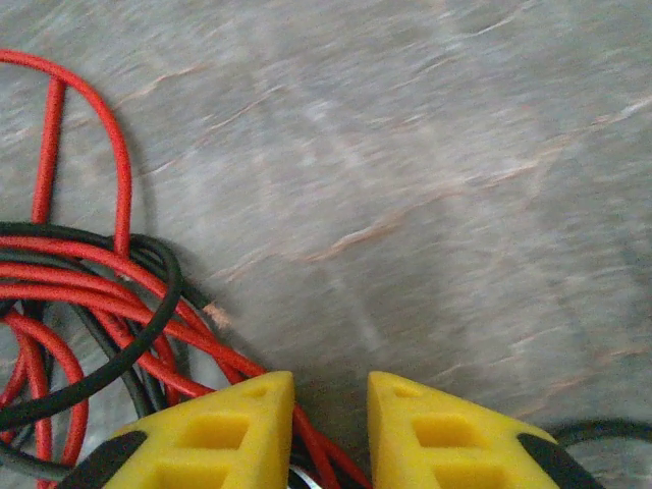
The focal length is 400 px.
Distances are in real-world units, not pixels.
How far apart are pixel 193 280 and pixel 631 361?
0.339ft

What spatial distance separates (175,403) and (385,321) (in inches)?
2.14

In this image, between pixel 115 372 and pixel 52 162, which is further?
pixel 52 162

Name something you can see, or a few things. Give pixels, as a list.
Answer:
- cables (93, 276)

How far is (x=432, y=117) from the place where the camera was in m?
0.092

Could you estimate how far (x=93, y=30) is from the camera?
103mm

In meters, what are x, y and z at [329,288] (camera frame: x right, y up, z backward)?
(0.000, -0.011, -0.096)

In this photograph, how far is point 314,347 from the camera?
0.316 ft

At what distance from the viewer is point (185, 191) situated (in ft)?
0.329

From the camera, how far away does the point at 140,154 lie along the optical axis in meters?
0.102

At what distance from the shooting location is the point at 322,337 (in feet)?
0.315

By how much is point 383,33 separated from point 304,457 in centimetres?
10.2

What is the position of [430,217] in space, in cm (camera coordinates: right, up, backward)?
(2.3, 0.6, -9.3)

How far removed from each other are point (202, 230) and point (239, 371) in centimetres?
3.6

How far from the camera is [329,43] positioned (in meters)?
0.095

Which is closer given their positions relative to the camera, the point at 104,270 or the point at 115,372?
the point at 115,372

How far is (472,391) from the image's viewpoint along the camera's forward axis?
0.092 m
